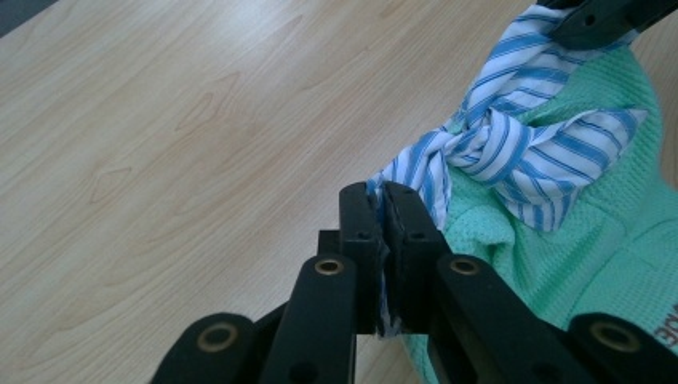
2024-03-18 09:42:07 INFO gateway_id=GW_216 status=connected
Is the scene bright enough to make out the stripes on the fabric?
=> Yes, the light is good enough for the blue and white stripes to show clearly.
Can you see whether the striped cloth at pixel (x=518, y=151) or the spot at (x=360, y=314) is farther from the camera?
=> The farther one is the striped cloth at pixel (x=518, y=151).
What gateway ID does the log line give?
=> The gateway ID in the log line is GW_216.
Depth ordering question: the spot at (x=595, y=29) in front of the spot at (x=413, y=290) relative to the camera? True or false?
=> false
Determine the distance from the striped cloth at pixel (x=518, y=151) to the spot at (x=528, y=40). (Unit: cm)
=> About 3.6 cm, straight-line.
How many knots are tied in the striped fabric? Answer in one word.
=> One
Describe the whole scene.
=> Black gripper fingers are closed on one end of a blue and white striped cloth that has a knot in it. Another black gripper part is at the top right by the other end of the striped cloth. A mint green textured fabric lies beneath it on a light wood-look surface.
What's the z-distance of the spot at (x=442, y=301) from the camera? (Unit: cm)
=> 6.7 cm, roughly.
